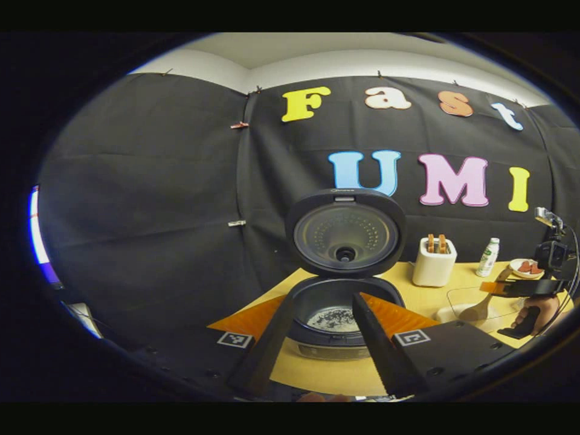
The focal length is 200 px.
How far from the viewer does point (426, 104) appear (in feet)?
1.974

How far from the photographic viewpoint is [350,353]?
236 mm

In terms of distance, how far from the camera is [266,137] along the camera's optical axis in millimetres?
1024

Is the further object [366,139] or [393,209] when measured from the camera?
[366,139]

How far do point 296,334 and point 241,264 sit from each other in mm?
975

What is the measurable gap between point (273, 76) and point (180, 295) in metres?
1.625

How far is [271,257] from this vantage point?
114.9 centimetres

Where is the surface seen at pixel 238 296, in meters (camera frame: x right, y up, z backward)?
(-0.357, -0.583, -1.136)

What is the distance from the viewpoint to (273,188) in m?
1.066

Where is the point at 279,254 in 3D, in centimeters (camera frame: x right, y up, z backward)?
(-6.6, -24.4, -111.8)

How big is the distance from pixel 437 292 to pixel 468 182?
599 millimetres

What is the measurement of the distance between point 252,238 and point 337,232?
0.837m

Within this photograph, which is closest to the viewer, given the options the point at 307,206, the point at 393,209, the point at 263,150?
the point at 393,209

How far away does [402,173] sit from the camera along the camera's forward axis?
2.426ft

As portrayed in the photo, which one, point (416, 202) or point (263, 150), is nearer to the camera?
point (416, 202)

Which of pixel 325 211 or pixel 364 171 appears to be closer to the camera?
pixel 325 211

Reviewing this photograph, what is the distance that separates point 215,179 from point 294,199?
0.468 metres

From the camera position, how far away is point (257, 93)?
1.041m

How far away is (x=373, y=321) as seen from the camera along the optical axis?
0.094 m

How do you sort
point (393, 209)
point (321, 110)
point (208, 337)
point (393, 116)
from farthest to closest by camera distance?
point (321, 110) → point (393, 116) → point (393, 209) → point (208, 337)

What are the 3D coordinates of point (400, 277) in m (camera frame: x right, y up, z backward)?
(0.403, -0.256, -0.599)

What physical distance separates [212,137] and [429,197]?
117.9 cm

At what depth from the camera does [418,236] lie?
0.742 meters
